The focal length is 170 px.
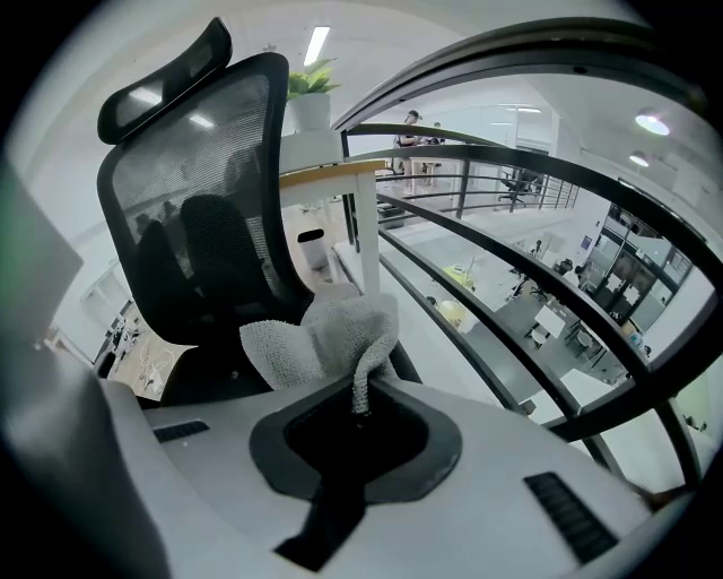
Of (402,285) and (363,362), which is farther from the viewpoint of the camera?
(402,285)

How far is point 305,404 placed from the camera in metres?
0.067

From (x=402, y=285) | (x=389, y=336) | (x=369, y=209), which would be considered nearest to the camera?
(x=389, y=336)

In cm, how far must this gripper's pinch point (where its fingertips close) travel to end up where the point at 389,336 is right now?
3.4

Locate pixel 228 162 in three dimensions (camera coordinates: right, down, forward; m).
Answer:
(-0.217, -0.209, 0.193)

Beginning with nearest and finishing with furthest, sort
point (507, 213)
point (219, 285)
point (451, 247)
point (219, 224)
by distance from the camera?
point (219, 224) → point (219, 285) → point (451, 247) → point (507, 213)

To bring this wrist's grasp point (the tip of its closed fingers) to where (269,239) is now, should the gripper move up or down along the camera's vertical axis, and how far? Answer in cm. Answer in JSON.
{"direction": "up", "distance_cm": 14.0}

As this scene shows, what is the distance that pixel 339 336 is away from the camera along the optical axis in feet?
0.388

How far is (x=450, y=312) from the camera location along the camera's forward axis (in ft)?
10.597

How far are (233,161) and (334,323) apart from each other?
0.309 m

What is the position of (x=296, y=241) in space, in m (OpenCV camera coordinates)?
(-0.759, -0.570, 1.838)

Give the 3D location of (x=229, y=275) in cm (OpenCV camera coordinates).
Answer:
(-24.5, -2.9, 26.7)

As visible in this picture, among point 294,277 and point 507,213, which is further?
point 507,213

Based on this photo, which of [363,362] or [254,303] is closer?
[363,362]

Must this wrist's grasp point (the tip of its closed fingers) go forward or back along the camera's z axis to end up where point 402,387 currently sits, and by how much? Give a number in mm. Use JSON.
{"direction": "back", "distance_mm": 19}

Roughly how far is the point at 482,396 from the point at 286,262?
25.85 inches

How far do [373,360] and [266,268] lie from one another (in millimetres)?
266

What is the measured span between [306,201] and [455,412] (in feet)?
1.501

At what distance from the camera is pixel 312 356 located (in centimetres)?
11.9

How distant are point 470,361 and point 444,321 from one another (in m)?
0.165

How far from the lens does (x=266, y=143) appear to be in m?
0.192

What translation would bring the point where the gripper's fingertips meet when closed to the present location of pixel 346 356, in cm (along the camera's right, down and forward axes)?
(-0.5, -0.7, 0.8)

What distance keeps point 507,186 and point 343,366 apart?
3.358m

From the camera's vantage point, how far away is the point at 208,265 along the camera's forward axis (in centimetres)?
24.9

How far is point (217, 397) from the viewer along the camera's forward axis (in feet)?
0.859

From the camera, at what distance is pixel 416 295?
2.245 feet

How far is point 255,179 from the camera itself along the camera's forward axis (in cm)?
21.6
